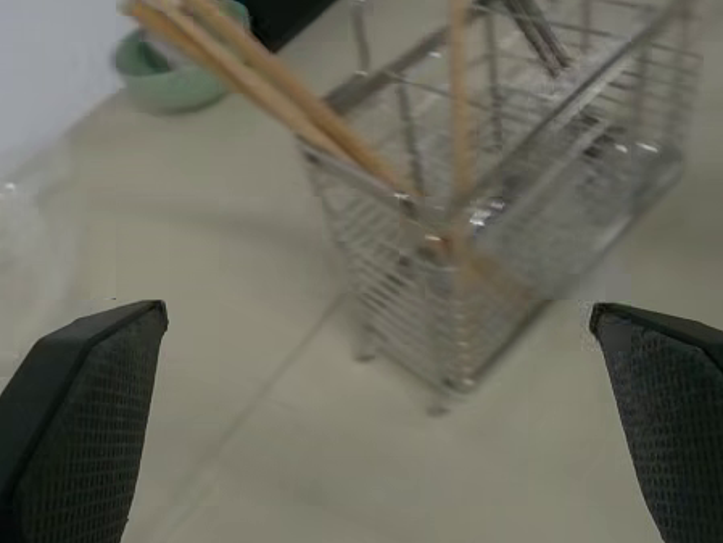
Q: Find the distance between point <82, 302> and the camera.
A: 43.1 centimeters
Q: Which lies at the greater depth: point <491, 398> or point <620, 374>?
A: point <491, 398>
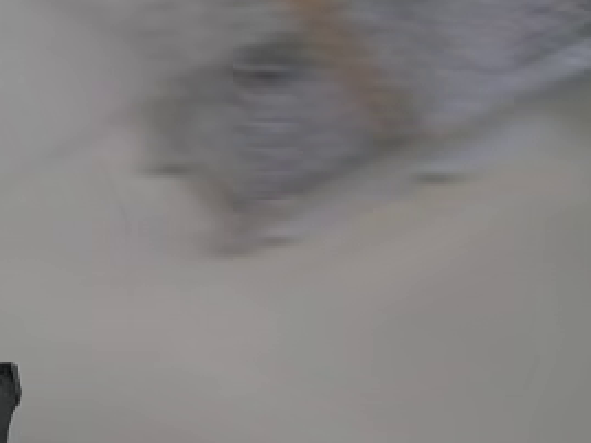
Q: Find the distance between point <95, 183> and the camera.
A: 33.5 centimeters
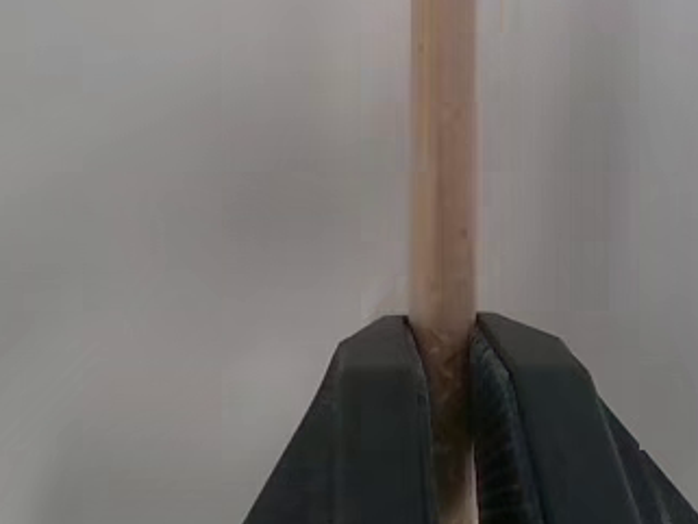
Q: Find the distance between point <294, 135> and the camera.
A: 12.5 centimeters
